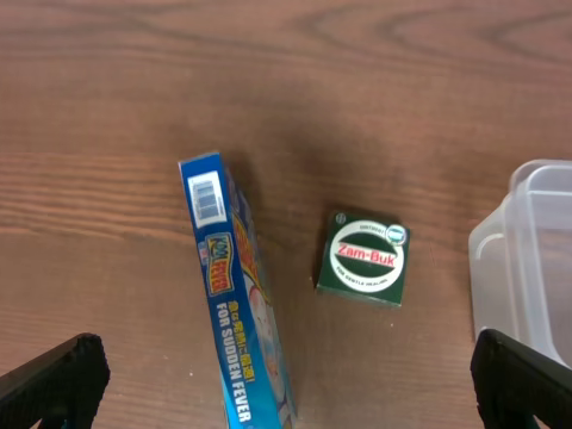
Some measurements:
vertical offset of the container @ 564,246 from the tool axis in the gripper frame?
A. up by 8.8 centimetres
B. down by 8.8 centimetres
B
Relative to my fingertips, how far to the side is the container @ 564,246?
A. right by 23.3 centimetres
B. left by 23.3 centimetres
A
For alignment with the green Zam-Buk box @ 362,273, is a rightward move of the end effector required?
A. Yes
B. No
A
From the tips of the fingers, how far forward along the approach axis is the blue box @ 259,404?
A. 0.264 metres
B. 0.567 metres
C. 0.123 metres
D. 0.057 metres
D
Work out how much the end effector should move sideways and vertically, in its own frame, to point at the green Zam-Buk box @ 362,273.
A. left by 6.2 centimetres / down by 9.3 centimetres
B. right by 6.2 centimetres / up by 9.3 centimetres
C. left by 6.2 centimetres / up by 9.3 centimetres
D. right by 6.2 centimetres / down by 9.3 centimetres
D
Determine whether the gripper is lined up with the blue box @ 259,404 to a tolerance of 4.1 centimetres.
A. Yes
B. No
B
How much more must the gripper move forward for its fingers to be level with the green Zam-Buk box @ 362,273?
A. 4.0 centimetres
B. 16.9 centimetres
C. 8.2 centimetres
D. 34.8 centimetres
B
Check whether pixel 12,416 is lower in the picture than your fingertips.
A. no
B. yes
B
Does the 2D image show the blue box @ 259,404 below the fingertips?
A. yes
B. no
A
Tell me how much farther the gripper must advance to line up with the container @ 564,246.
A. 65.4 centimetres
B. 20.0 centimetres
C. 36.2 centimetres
B
